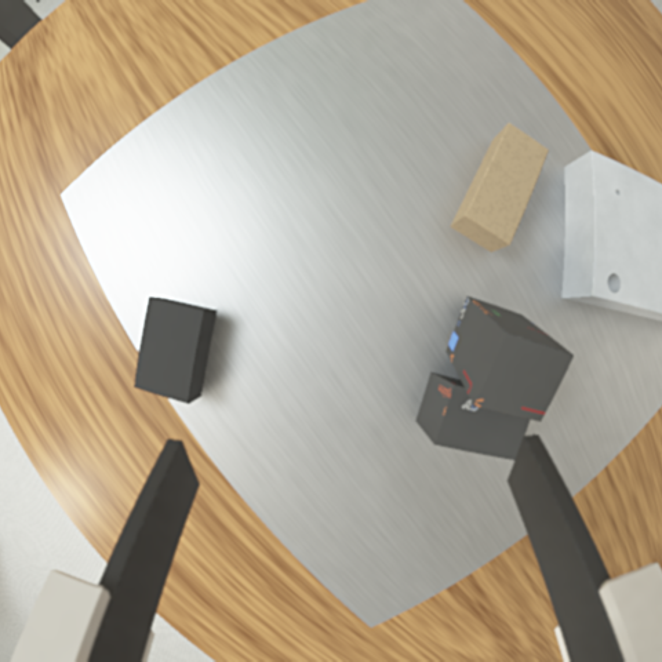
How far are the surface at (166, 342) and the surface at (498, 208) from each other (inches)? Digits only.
8.9

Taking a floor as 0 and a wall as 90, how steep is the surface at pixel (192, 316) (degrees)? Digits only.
0

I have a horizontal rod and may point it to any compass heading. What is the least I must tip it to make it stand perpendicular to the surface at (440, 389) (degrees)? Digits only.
0

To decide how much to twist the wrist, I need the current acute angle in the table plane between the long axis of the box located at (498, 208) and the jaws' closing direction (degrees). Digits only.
61

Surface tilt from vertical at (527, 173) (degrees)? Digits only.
90

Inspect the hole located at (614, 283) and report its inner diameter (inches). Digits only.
0.6

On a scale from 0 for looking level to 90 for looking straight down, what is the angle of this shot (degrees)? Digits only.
88

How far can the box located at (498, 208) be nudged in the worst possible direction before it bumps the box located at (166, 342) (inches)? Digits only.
6.7

